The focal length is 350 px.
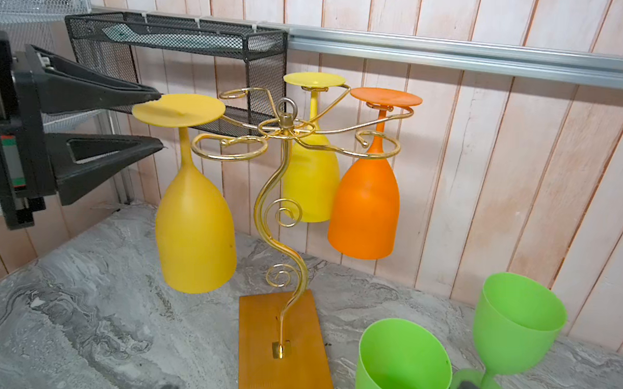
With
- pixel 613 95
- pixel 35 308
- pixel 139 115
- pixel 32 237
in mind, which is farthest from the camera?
pixel 32 237

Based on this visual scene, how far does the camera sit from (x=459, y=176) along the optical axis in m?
0.56

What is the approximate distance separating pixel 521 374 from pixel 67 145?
0.59 m

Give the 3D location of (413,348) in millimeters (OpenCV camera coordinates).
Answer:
(103, 147, 348)

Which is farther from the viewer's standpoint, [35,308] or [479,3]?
[35,308]

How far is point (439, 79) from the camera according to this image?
0.52 m

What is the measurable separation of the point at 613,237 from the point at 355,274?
0.40m

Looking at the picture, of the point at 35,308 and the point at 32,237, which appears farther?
the point at 32,237

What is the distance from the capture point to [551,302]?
382mm

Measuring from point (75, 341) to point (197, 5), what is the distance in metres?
0.54

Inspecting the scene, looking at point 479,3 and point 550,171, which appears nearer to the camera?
point 479,3

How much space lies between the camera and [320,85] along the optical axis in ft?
1.36

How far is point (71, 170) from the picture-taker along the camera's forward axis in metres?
0.22

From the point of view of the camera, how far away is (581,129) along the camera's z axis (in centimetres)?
46.2

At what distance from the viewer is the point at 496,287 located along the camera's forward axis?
0.41 metres

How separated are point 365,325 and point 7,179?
0.48 m

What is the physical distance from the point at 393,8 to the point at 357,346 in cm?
47.0

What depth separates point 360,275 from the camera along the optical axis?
657mm

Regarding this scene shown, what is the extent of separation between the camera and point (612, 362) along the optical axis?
507mm

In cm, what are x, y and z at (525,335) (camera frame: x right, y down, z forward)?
(21.8, 13.4, 34.6)

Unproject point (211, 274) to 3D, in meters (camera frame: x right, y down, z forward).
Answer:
(-0.101, 0.076, 0.353)

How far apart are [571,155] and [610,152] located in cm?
4.1

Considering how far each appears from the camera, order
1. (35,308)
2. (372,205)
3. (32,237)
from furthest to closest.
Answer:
1. (32,237)
2. (35,308)
3. (372,205)
